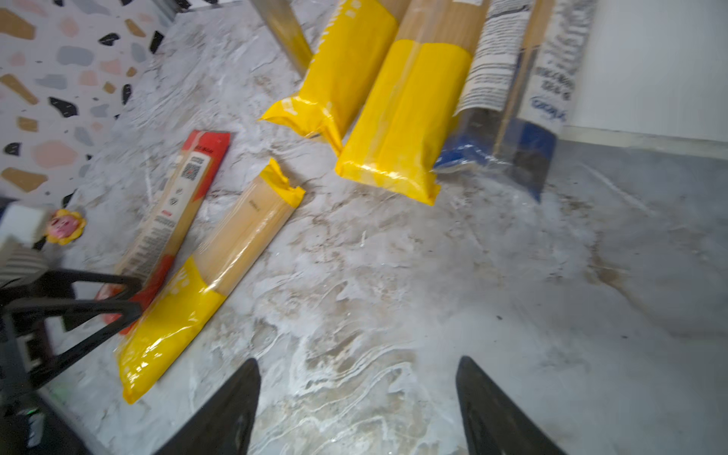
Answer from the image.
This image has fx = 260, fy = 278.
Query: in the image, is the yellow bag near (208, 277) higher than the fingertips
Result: Yes.
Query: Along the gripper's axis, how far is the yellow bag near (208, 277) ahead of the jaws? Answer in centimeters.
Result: Approximately 18.4 centimeters.
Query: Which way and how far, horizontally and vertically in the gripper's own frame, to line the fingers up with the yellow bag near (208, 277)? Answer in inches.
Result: It's 6.9 inches to the left and 4.0 inches down.
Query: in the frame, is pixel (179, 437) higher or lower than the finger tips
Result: Pixel (179, 437) is lower in the frame.
